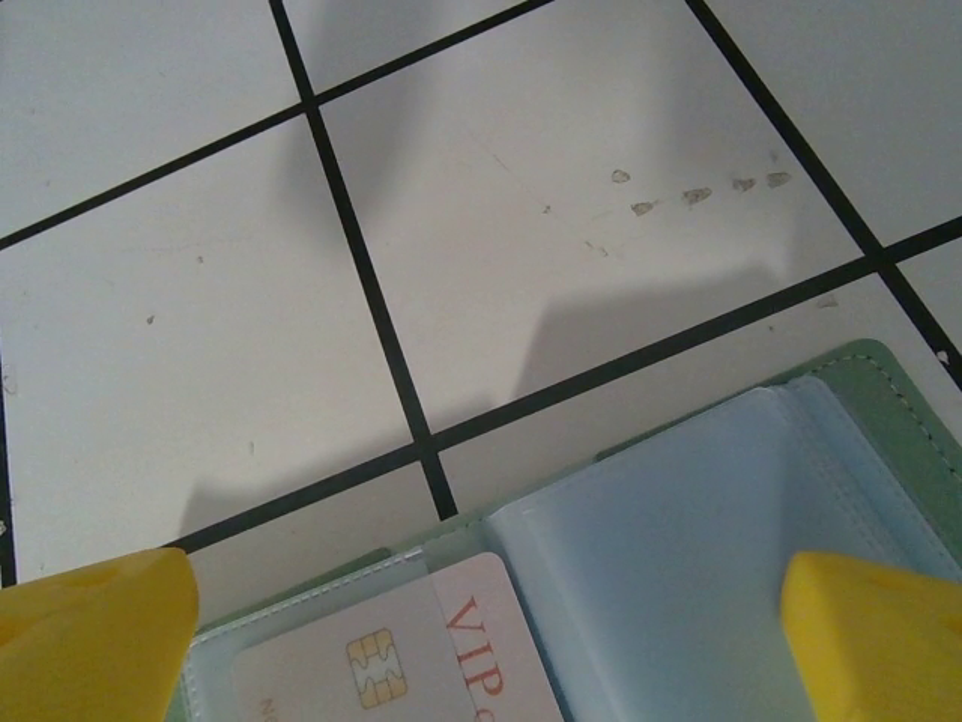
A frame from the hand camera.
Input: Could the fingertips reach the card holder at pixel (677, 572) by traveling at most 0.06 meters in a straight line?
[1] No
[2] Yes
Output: [2]
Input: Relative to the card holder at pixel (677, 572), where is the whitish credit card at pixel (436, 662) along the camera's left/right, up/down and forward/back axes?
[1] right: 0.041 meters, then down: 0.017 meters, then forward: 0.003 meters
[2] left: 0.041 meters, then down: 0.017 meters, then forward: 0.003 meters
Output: [2]
